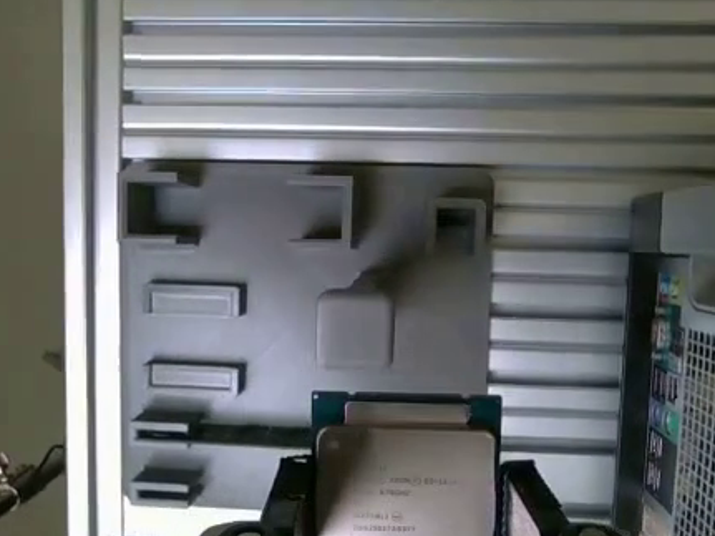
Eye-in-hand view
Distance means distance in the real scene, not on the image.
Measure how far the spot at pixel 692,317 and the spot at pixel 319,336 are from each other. About 18.3 centimeters
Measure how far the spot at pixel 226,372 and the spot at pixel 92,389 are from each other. About 9.2 centimeters
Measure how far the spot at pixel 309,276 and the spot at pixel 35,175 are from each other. About 102.2 centimeters
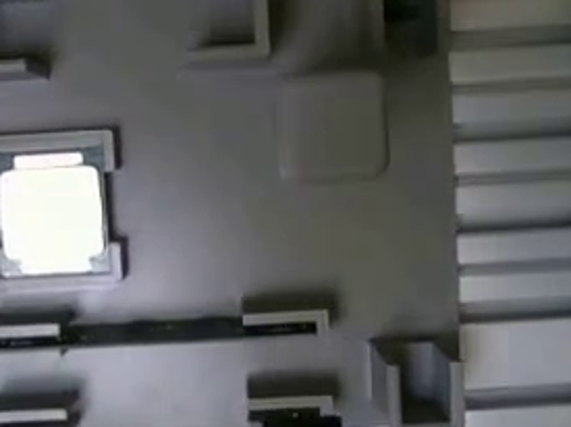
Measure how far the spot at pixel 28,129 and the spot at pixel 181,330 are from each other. About 10.4 centimeters
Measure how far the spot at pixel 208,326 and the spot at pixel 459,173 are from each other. About 12.5 centimeters
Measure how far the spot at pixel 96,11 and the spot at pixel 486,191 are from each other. About 18.1 centimeters
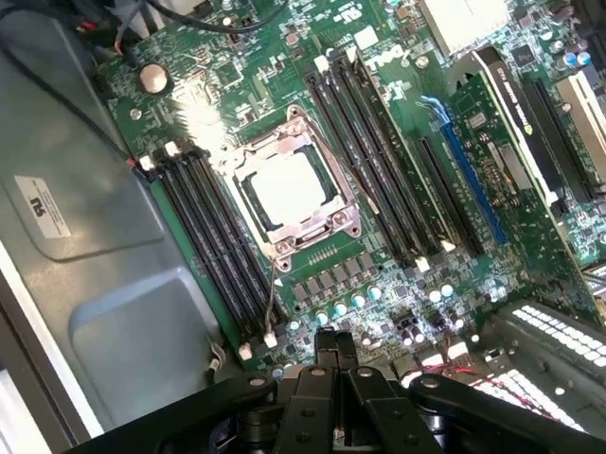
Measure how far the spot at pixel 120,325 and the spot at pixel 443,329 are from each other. About 20.9 centimeters
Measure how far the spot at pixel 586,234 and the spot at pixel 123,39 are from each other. About 34.1 centimeters
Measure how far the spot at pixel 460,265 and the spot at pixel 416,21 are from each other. About 17.2 centimeters
